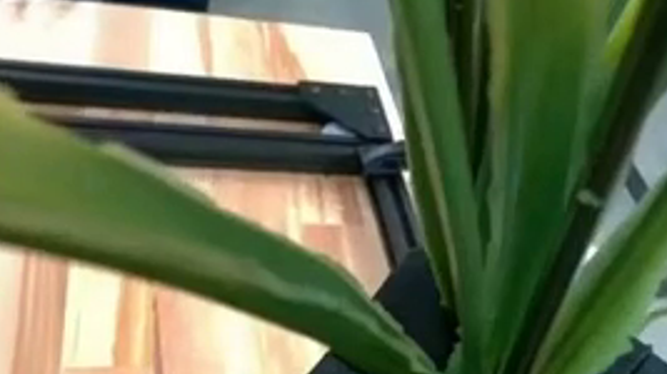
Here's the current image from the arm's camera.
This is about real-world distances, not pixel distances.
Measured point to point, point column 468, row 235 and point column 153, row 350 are 372 millimetres apart.
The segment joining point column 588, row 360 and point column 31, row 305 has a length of 401 millimetres.
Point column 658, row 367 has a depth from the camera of 71 millimetres.
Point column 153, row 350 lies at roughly 424 millimetres from the camera.
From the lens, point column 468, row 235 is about 75 millimetres away.
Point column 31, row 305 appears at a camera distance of 430 millimetres.
